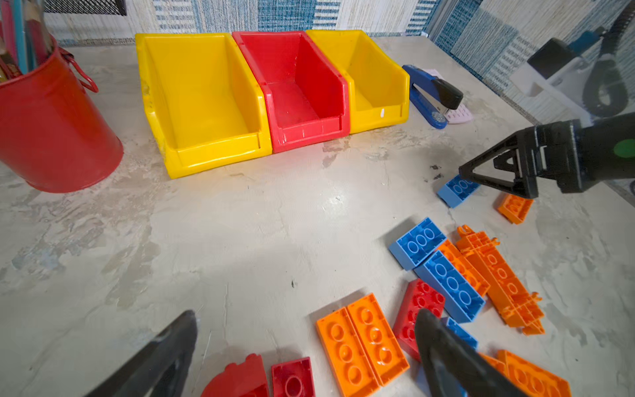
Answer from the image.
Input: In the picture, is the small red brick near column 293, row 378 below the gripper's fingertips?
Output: yes
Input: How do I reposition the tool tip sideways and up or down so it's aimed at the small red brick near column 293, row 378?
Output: 8 mm to the left; 117 mm down
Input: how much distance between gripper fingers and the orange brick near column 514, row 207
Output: 401 mm
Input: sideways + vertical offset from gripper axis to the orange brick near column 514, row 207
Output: 321 mm to the right; 84 mm down
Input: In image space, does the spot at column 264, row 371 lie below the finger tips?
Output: yes
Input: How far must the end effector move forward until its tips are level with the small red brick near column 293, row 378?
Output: 35 mm
